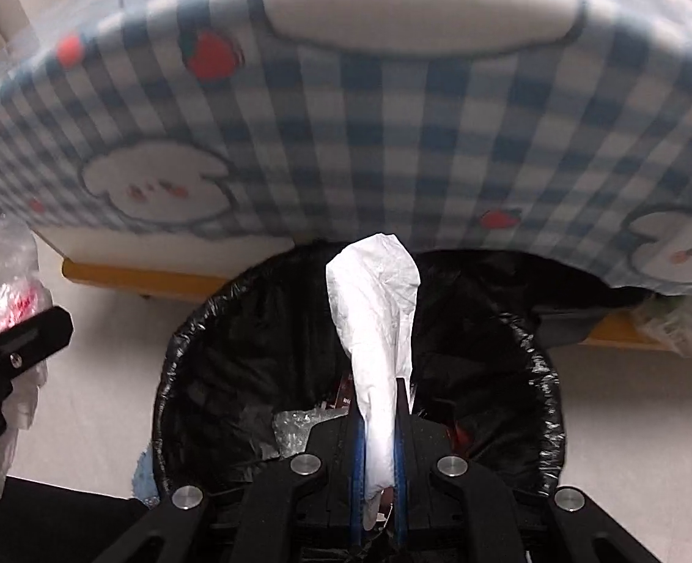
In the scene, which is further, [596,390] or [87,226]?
[596,390]

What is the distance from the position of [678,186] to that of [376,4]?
0.511ft

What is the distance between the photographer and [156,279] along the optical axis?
403 mm

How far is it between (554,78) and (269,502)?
0.145 meters

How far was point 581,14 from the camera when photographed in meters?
0.077

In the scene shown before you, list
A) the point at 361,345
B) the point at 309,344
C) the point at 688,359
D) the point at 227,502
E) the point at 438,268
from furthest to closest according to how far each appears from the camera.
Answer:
the point at 688,359 → the point at 309,344 → the point at 438,268 → the point at 361,345 → the point at 227,502

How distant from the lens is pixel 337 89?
12.7cm

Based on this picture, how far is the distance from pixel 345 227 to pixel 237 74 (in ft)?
0.362

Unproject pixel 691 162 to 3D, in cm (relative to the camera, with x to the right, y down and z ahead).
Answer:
(15.0, -5.6, 10.7)

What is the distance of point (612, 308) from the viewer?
278 mm

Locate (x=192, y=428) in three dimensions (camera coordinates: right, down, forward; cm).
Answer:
(-12.1, 11.1, 25.8)

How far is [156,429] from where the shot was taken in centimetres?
23.2

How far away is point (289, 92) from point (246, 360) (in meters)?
0.242

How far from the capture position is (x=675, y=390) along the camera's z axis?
0.409 meters

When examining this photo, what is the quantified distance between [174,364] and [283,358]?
12.3cm

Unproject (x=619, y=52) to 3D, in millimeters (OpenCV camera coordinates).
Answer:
(86, -77, 81)

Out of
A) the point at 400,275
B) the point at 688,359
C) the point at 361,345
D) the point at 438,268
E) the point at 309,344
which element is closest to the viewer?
the point at 361,345

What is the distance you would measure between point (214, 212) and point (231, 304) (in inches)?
3.15

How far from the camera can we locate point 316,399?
44.1cm

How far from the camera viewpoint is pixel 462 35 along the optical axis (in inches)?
3.81

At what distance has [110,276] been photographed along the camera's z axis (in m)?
0.419

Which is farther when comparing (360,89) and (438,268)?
(438,268)

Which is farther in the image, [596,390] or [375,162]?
[596,390]
